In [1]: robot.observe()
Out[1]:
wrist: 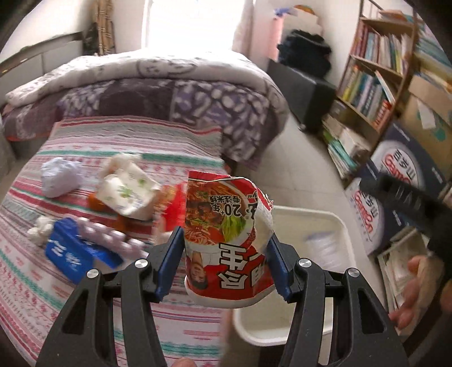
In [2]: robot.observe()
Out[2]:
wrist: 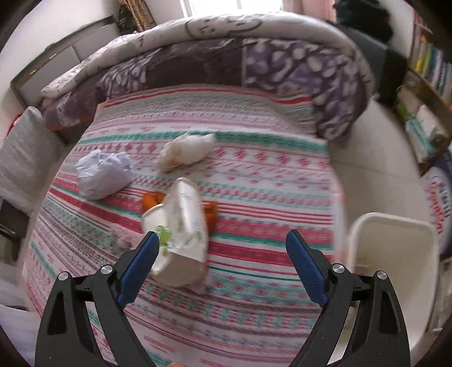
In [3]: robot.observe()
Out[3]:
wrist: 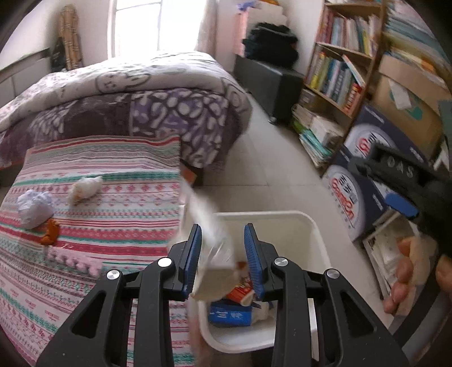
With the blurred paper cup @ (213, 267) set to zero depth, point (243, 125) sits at 472 mm.
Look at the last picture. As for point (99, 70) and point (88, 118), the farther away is point (99, 70).
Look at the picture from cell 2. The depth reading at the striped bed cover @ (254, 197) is 203 mm.
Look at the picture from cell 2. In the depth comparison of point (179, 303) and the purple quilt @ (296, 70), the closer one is point (179, 303).
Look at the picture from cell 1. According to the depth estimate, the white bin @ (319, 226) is 311 mm from the camera.
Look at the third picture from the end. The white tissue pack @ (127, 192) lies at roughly 227 mm from the camera.
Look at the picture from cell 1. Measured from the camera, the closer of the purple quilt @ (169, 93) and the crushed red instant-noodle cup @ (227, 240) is the crushed red instant-noodle cup.
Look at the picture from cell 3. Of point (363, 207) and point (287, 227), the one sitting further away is point (363, 207).
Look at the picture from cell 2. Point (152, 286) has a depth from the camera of 166 mm.
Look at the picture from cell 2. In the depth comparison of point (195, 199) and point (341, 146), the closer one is point (195, 199).
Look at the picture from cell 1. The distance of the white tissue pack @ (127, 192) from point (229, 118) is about 330 mm.
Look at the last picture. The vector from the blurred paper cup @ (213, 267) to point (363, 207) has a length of 707 mm.
